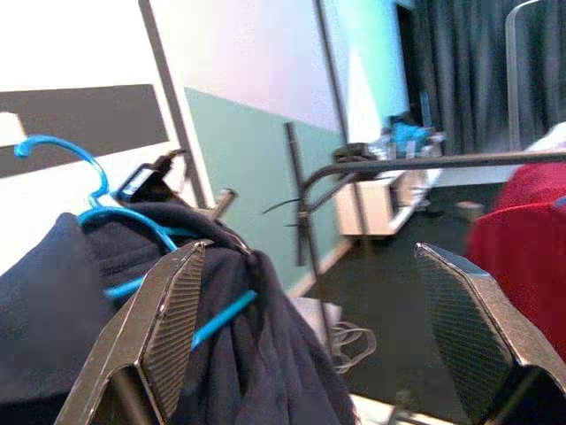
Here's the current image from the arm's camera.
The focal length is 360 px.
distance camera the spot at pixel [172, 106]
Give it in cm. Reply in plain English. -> Somewhere near 105.9 cm.
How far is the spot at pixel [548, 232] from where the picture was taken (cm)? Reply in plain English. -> About 50.9 cm from the camera.
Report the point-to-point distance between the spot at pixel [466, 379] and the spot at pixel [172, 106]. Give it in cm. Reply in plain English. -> Straight line: 109.5 cm.
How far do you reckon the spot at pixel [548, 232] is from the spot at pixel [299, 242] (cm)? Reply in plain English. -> Looks like 41.4 cm.
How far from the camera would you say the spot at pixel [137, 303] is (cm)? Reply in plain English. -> I'd estimate 8.0 cm.
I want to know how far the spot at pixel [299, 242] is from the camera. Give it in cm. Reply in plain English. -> The spot at pixel [299, 242] sits about 73.3 cm away.
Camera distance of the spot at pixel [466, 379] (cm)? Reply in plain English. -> Roughly 8.1 cm from the viewpoint.
